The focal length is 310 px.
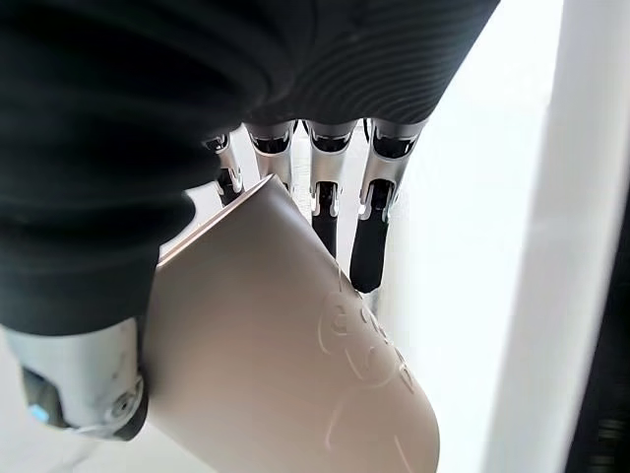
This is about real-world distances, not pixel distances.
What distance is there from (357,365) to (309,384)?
0.022 metres

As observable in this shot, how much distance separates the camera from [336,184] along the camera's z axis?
0.521 ft

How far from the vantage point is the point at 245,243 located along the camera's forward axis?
105 millimetres

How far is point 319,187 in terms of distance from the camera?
158mm

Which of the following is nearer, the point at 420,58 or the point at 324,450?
the point at 420,58

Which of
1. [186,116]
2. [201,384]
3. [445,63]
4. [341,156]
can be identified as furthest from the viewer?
[341,156]

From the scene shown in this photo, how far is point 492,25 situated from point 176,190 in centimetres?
32.7

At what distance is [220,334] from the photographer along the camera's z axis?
101 mm

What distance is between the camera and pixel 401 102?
8.4cm

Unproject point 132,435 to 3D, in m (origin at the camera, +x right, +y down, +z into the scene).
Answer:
(-0.049, 0.054, 0.091)

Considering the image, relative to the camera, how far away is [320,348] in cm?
11.6

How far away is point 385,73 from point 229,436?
0.384 feet

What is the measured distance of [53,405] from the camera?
70 mm

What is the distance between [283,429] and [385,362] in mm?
50

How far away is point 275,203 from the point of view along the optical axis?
111 mm

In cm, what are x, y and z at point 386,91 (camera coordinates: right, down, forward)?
(2.2, -4.0, 7.8)

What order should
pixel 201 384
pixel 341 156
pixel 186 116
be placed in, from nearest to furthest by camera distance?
1. pixel 186 116
2. pixel 201 384
3. pixel 341 156

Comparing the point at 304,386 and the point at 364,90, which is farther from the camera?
the point at 304,386

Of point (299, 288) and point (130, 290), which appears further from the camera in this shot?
point (299, 288)

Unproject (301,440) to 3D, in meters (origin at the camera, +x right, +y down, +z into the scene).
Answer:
(0.001, 0.069, 0.114)

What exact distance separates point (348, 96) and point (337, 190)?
8.2 cm

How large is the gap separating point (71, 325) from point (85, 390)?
0.80 inches

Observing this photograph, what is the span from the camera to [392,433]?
130 mm
